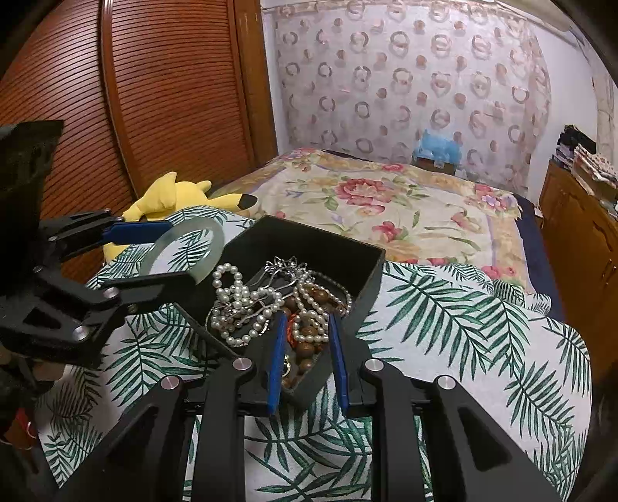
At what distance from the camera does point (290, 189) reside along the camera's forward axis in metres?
1.04

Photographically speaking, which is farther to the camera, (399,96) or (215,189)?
(399,96)

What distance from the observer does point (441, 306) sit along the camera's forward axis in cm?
19.7

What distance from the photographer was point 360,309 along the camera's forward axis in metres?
0.17

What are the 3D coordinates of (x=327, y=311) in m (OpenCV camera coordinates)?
(0.017, 0.042, 0.195)

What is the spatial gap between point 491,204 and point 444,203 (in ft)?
0.94

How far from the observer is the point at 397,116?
1528 millimetres

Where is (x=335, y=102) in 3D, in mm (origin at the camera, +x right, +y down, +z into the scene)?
(233, -1332, 1680)

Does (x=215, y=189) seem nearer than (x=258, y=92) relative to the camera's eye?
Yes

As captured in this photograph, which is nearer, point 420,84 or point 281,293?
point 281,293

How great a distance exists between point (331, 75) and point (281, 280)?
2.02 metres

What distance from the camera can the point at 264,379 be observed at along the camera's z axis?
74 millimetres

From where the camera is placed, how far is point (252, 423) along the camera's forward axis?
0.14m

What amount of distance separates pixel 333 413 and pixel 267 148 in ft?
7.55

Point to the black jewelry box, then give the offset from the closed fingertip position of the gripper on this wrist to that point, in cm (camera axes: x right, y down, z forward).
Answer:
[309, 247], offset (0.1, -4.9, 9.4)

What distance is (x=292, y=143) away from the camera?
2143mm

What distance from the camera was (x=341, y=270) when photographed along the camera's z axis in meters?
0.21

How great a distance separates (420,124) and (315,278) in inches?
73.42
